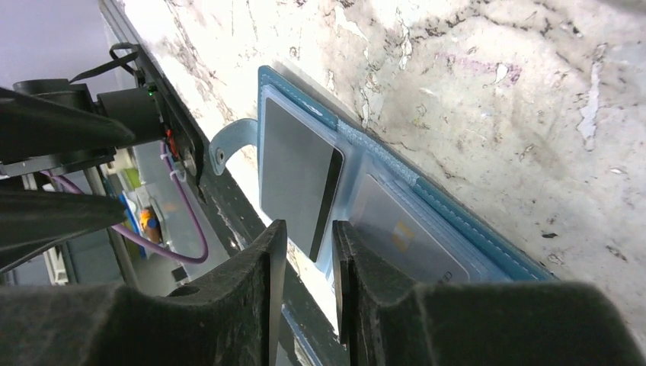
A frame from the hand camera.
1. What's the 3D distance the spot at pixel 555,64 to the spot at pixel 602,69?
Approximately 9 millimeters.
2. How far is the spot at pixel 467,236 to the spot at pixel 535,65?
Best guess: 54 millimeters.
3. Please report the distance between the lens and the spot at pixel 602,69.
Somewhere near 73 millimeters.
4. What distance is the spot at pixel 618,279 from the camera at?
I'd say 83 millimeters.
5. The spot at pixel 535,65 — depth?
Its depth is about 82 millimeters.
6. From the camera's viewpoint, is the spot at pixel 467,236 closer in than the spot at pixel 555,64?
no
